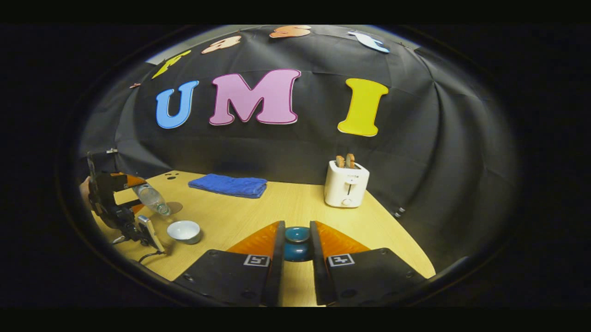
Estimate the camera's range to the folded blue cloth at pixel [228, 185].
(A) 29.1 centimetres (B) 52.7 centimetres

(B)

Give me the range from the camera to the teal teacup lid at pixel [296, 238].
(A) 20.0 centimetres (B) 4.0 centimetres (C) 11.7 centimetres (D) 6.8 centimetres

(C)

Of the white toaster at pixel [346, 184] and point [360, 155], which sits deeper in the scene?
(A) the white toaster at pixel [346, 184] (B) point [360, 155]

(B)

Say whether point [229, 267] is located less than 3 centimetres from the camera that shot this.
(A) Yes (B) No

(B)

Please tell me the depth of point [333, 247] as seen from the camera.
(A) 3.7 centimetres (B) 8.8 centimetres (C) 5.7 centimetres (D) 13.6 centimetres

(B)

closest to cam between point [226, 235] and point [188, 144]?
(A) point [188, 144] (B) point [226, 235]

(B)

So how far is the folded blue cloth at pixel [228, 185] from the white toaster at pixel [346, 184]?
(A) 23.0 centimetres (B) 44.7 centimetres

(B)

